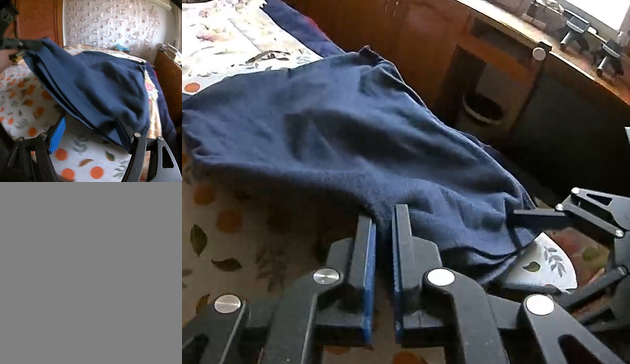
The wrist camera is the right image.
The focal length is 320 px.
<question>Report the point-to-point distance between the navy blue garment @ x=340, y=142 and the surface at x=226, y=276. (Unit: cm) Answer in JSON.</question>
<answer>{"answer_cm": 14.8}</answer>
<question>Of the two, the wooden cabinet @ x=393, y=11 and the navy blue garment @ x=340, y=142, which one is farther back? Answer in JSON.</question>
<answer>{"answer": "wooden cabinet"}</answer>
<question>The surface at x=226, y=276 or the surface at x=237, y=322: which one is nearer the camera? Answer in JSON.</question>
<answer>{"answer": "surface at x=237, y=322"}</answer>
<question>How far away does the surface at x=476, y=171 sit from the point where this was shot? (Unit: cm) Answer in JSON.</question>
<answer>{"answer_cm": 28.0}</answer>
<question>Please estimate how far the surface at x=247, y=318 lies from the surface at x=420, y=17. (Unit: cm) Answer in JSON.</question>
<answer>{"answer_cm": 147.1}</answer>
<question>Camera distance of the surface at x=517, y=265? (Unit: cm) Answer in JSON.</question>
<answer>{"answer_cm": 28.1}</answer>
